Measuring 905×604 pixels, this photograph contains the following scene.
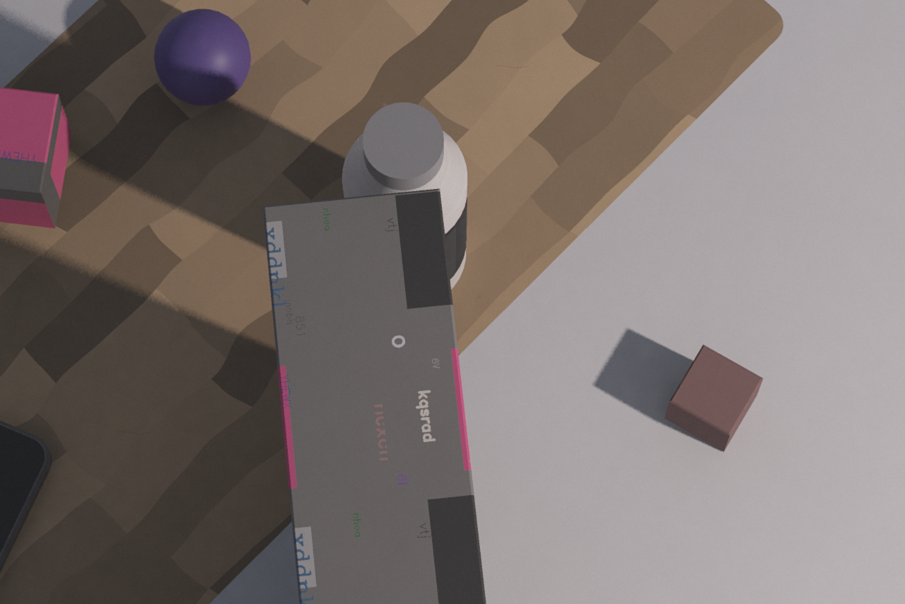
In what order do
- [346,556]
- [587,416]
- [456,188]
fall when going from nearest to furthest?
[346,556]
[456,188]
[587,416]

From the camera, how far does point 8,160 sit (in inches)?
46.57

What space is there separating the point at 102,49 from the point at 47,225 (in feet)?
0.27

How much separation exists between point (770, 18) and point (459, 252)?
0.583ft

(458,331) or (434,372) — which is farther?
(458,331)

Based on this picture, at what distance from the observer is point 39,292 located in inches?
47.82

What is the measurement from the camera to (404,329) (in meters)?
0.92

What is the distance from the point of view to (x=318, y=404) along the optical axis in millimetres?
908

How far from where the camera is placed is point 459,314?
47.72 inches

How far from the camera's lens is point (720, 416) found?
117.1 cm

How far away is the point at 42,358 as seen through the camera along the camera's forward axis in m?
1.21

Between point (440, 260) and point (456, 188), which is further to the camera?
point (456, 188)

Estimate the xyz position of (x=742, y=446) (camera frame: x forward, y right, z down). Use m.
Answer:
(1.196, 0.117, 0.058)

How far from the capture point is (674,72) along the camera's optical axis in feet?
4.08

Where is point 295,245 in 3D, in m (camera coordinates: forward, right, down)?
(0.923, -0.049, -0.017)

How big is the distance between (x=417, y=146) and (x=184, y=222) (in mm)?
165

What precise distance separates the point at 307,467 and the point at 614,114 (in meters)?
0.38
